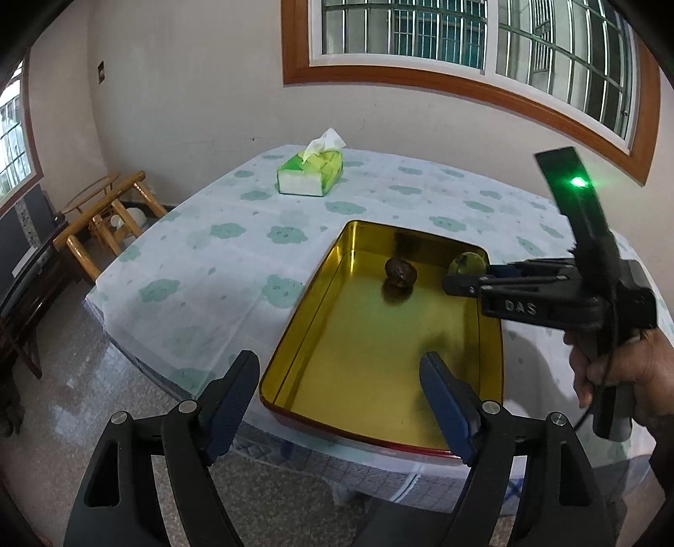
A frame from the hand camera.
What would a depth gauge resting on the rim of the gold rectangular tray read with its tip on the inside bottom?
4.5 centimeters
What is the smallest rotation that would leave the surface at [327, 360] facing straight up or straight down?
0°
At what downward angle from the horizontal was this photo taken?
43°
